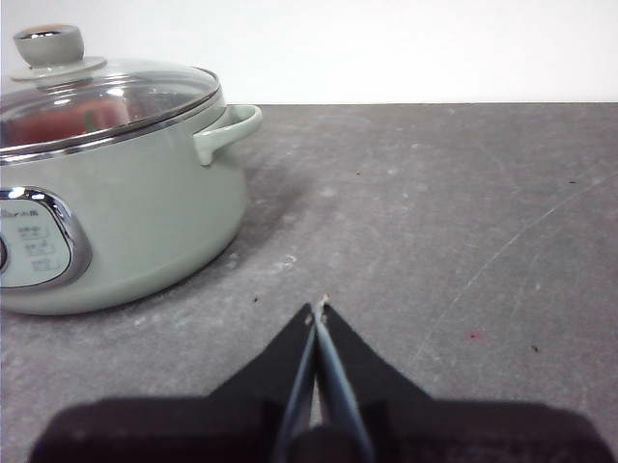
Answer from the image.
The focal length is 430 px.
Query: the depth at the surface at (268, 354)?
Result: 9.6 cm
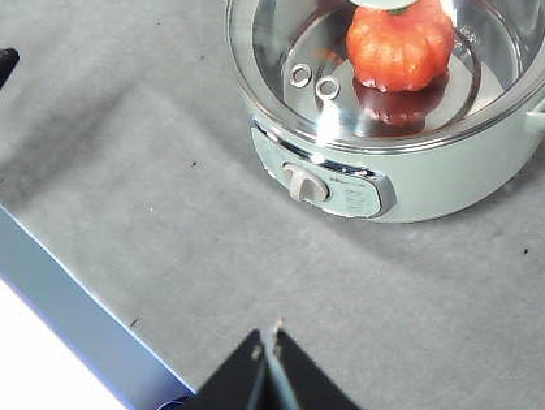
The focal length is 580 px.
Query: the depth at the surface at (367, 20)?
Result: 44.9 cm
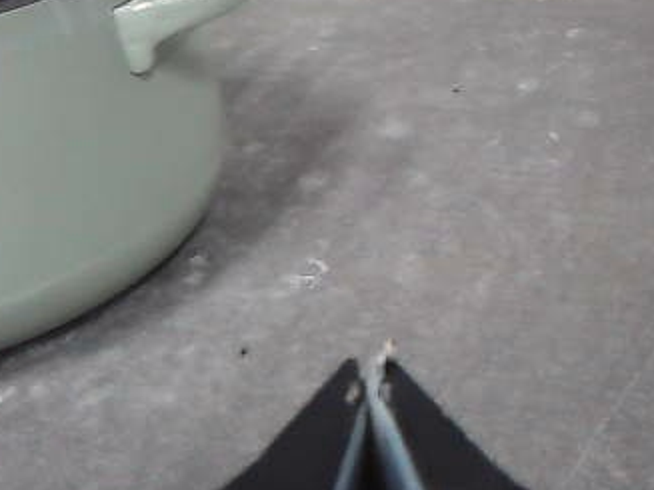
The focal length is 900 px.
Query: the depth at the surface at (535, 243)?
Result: 38.0 cm
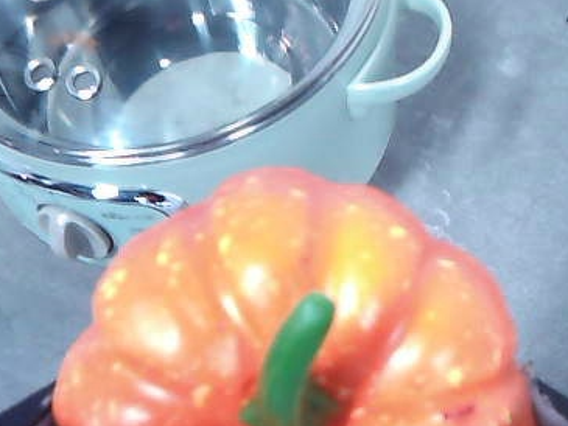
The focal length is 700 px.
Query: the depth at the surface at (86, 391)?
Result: 10.6 cm
